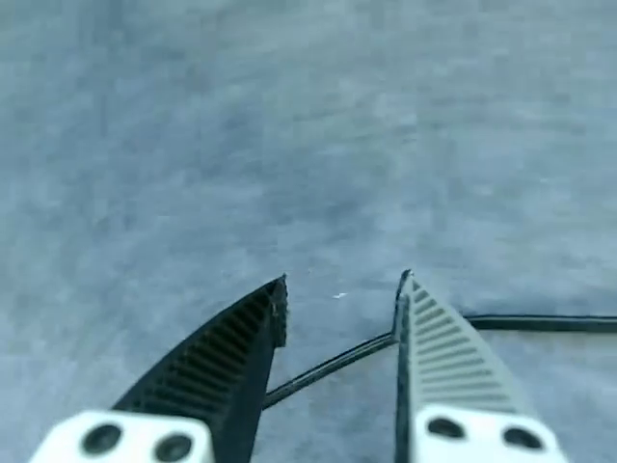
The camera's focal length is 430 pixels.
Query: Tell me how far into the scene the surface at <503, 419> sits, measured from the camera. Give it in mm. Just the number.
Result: 78
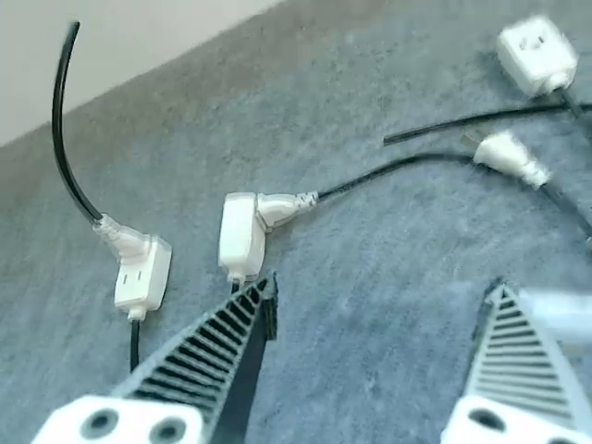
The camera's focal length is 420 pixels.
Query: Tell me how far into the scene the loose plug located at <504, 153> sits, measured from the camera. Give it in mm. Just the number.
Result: 221
